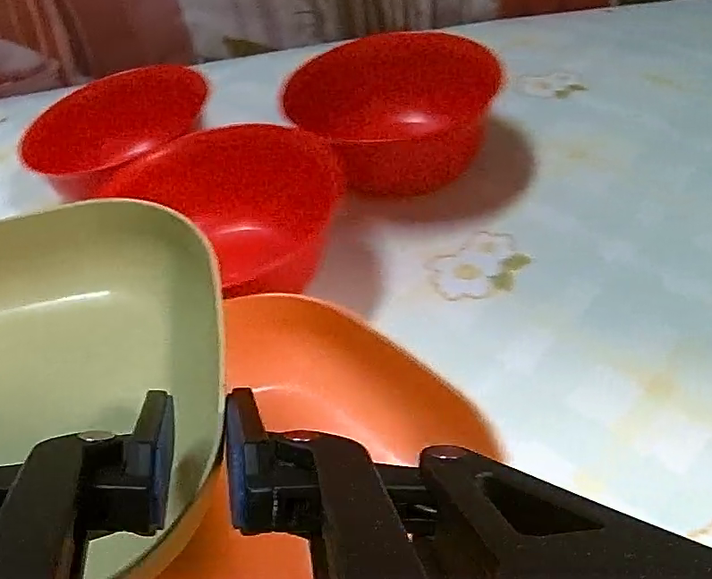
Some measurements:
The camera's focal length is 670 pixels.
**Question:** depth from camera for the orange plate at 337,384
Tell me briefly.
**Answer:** The camera is 9.5 in from the orange plate at 337,384.

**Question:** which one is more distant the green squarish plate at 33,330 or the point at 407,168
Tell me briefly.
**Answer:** The point at 407,168 is farther.

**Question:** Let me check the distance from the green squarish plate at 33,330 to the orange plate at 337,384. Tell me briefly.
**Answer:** ~4.3 in

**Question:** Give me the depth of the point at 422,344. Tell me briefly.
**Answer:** Approximately 10.7 in.

